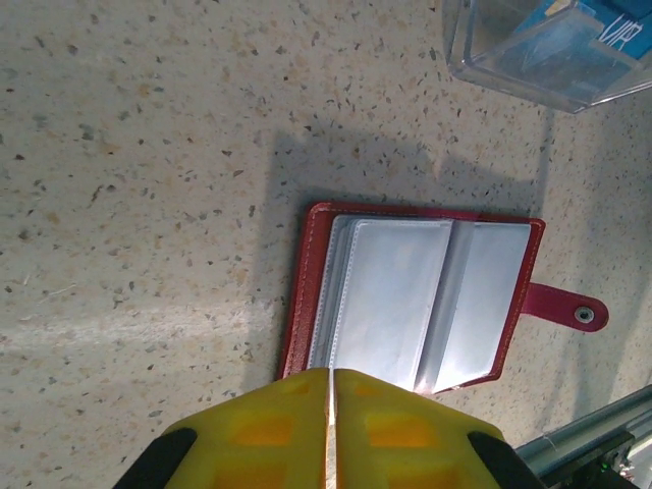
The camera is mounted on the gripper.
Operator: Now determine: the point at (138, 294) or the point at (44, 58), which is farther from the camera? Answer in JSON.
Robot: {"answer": "point at (138, 294)"}
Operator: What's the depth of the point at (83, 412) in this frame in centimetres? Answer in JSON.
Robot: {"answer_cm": 13.1}
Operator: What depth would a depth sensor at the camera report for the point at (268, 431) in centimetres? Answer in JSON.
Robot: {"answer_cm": 7.1}
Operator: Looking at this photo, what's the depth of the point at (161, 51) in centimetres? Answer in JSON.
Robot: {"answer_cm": 11.2}
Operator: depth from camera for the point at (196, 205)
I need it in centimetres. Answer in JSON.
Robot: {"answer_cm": 13.0}
